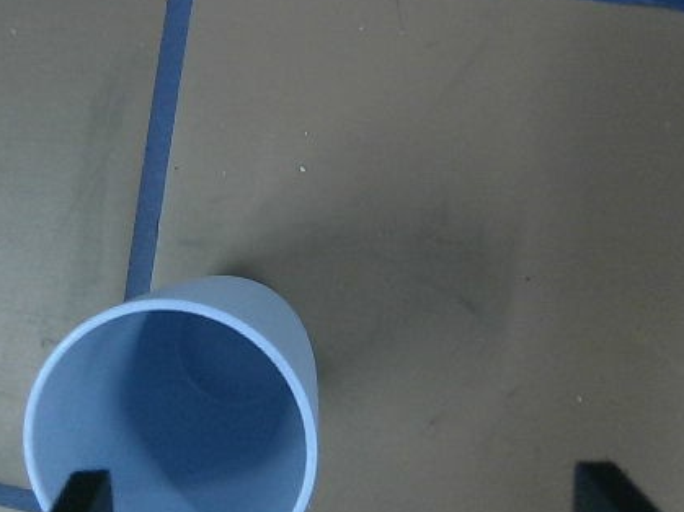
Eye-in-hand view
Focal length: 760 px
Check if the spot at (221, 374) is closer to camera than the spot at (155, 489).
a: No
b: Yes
a

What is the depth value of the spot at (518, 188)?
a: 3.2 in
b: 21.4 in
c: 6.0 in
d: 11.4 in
d

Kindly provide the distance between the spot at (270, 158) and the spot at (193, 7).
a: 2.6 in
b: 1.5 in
a

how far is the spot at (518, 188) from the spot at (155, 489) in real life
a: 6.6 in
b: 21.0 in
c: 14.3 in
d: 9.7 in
a

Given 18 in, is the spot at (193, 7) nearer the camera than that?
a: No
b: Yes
b

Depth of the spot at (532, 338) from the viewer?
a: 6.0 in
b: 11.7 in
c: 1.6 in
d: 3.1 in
b

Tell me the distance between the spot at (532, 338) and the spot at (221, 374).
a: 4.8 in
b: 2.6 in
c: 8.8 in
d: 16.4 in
a

